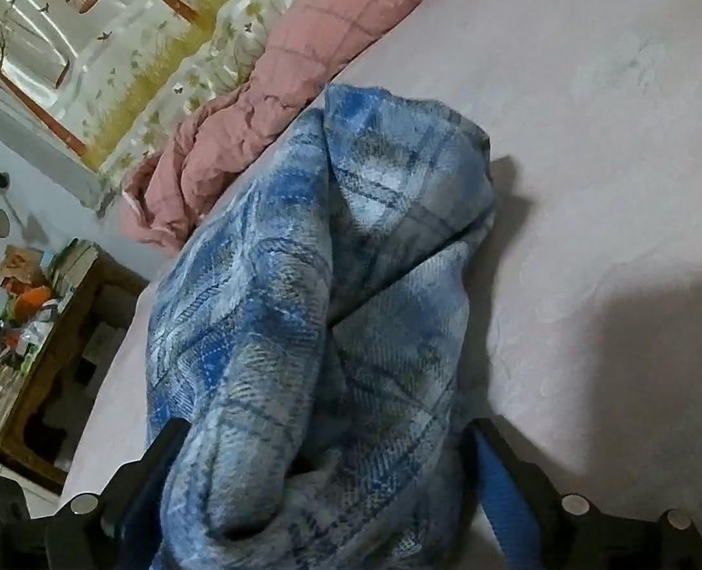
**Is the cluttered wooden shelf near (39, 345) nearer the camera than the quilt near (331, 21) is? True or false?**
false

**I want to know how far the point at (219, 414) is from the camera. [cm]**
7.6

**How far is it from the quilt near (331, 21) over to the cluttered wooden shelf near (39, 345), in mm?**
1342

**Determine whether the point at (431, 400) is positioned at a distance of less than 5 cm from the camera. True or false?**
false

